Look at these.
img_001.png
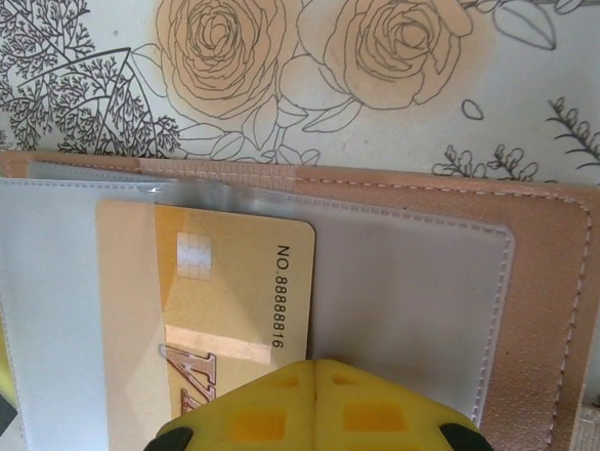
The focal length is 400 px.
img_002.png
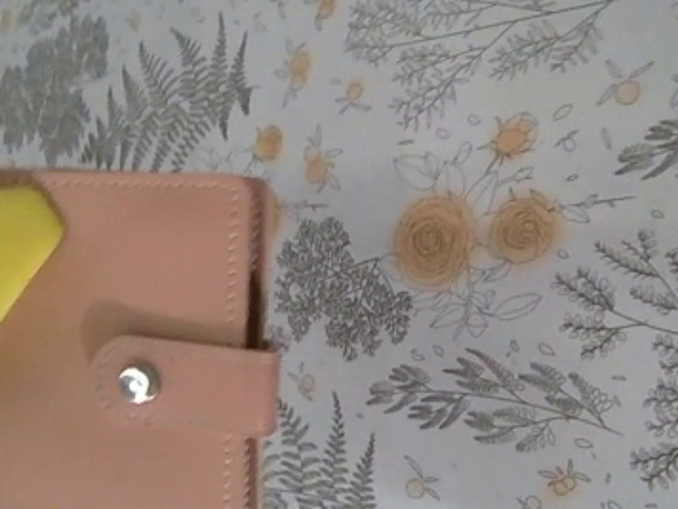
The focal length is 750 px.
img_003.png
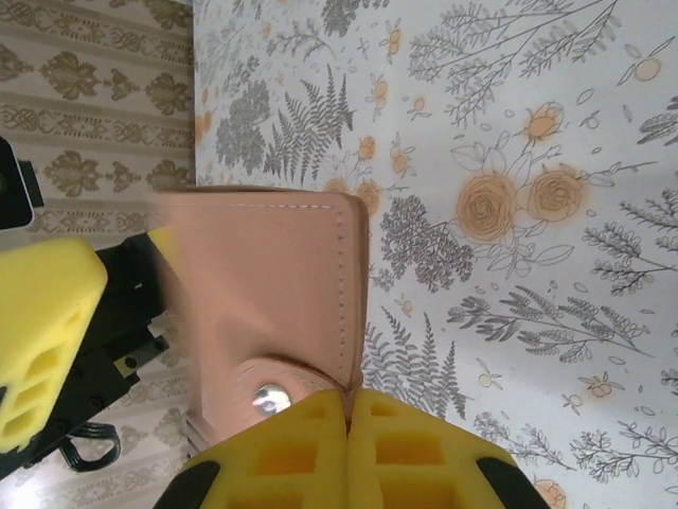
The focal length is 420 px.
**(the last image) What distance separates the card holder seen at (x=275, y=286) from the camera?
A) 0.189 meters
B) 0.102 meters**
B)

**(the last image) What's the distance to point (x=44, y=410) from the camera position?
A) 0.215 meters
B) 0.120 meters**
B)

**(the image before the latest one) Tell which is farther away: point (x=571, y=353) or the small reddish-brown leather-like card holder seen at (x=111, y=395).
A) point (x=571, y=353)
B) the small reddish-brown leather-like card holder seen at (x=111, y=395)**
A)

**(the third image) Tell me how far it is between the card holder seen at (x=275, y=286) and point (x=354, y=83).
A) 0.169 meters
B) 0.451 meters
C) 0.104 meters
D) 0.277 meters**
D)

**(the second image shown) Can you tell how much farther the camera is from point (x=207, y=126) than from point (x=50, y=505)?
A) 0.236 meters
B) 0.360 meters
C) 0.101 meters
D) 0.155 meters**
A)

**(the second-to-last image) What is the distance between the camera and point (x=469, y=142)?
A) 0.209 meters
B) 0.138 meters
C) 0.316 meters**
C)

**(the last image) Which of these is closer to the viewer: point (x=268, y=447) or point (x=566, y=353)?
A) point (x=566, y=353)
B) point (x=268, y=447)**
B)

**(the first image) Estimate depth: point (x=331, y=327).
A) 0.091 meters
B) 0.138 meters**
A)

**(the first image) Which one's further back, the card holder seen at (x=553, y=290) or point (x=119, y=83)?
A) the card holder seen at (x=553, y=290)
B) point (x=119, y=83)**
B)

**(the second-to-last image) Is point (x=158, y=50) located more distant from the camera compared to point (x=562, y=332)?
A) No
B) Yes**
B)

